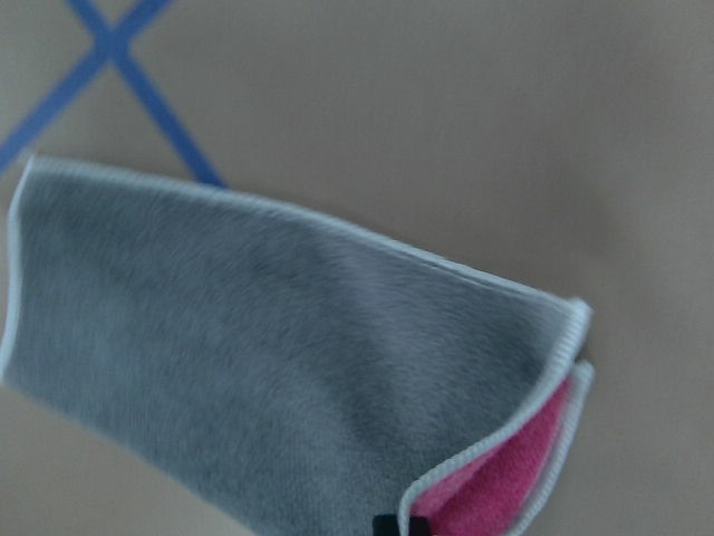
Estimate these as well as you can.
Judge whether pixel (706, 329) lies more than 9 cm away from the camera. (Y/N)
Y.
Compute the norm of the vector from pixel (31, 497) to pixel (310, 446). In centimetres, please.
~17.8 cm
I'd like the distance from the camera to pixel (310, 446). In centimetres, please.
About 21.8 cm.
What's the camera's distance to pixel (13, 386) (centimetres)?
It's about 26.4 cm away.
